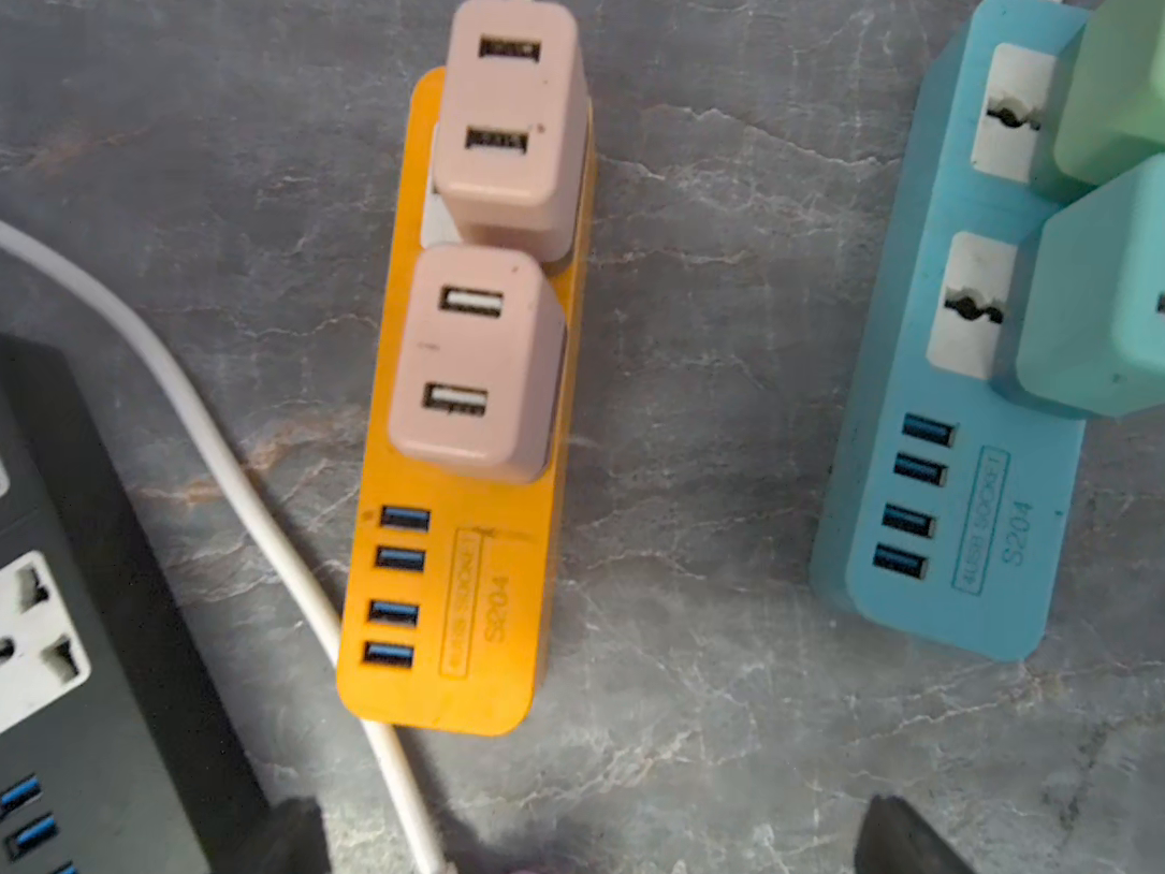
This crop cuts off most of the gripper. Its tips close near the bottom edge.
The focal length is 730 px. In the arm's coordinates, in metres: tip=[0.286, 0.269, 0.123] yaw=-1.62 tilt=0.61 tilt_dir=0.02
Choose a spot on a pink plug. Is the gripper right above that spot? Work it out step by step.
Pink plug: pixel (480, 365)
Where the gripper would land: (598, 678)
Error right in the image ≈ -0.020 m
Error up in the image ≈ 0.067 m
Image right, in the arm's axes = (cos(yaw), sin(yaw)) = (cos(-1.62), sin(-1.62)) = (-0.049, -0.999)
Image up, in the arm's axes = (-sin(yaw), cos(yaw)) = (0.999, -0.049)
Move = error right · image right + error up · image up = -0.020 · (-0.049, -0.999) + 0.067 · (0.999, -0.049) = (0.068, 0.017) m
Target = tip + move = (0.286, 0.269) + (0.068, 0.017) = (0.354, 0.286) m
Distance to move = √(0.068² + 0.017²) = 0.070 m
Lined up (within 0.02 m)? 0.070 ≥ 0.02, so no
